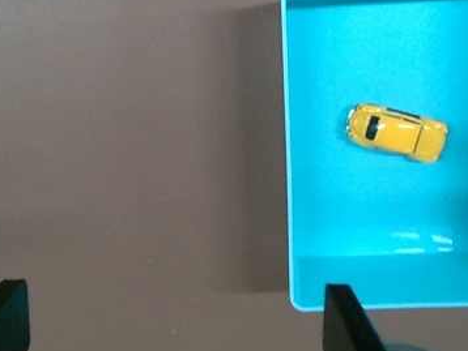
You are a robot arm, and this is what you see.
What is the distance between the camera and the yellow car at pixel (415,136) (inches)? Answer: 20.9
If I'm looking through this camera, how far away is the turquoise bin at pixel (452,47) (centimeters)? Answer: 54.7
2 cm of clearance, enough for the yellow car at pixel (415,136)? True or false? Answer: false
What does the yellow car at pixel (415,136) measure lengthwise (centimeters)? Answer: 10.2
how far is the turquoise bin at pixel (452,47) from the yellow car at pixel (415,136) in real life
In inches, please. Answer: 4.3
